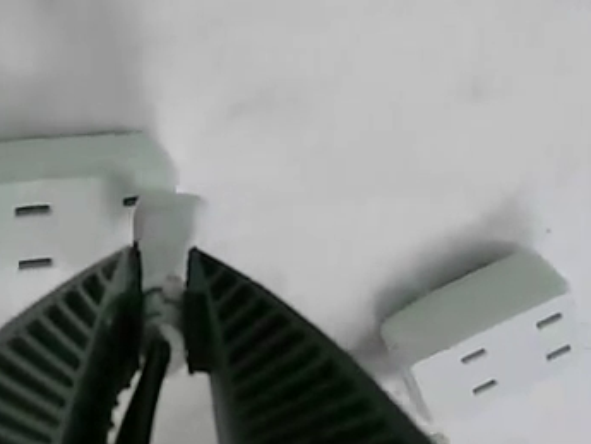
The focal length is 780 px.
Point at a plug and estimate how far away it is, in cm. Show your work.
Position in the image: (495, 331)
Edges: (404, 377), (571, 294)
Apparent size = √((571 - 404)² + (377 - 294)²) = 186 px
True size ≈ 4.7 cm
Distance from the camera = focal length × true size / apparent size = 780 × 4.7 / 186 = 19.7 cm
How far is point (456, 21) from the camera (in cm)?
18.2
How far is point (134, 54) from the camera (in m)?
0.170
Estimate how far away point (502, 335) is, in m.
0.200
